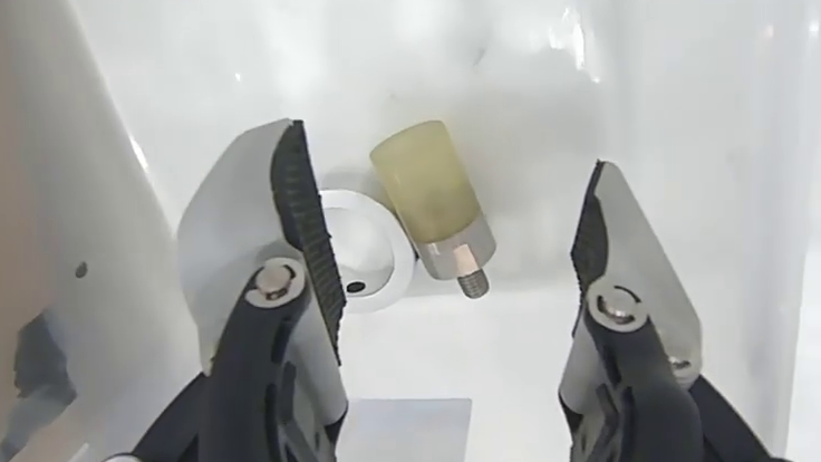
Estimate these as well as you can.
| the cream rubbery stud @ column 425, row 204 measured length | 6.3 centimeters |
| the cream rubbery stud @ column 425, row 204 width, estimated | 2.5 centimeters |
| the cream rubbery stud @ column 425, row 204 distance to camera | 16.9 centimeters |
